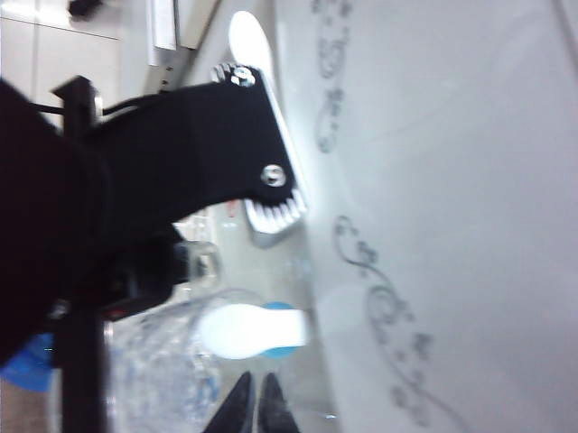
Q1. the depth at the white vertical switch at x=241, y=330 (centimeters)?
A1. 15.8 centimetres.

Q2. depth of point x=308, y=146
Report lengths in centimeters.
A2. 16.3 centimetres.

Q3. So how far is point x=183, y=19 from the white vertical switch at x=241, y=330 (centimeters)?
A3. 37.8 centimetres.

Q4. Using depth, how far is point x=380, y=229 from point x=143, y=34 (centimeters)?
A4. 51.1 centimetres.

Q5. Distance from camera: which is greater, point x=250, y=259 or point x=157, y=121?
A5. Point x=250, y=259.

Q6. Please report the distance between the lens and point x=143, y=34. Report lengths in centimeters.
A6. 52.6 centimetres.

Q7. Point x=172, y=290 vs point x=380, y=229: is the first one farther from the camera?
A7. Yes.

